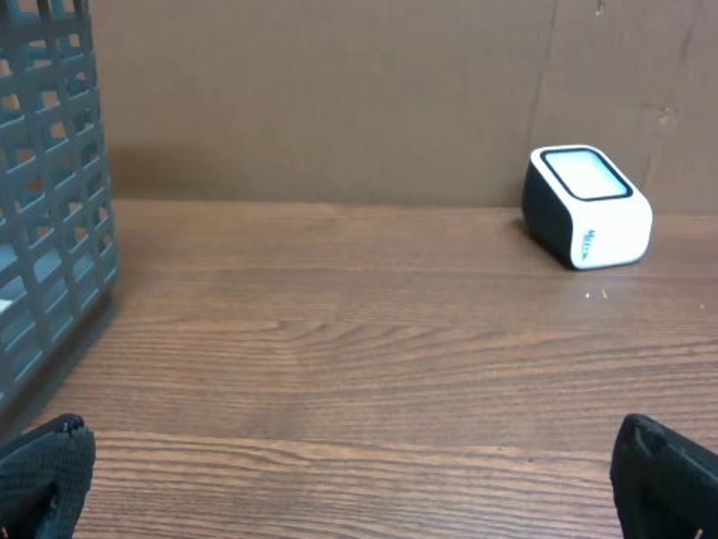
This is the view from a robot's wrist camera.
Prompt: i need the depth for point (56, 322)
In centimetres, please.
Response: 31.8 centimetres.

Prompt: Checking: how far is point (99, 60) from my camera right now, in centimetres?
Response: 56.8 centimetres.

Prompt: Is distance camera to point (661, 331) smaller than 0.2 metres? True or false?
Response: False.

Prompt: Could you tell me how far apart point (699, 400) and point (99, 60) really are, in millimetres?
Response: 680 millimetres.

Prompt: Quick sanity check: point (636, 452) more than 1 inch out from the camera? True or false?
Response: True.

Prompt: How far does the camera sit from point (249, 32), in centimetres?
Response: 54.1 centimetres.

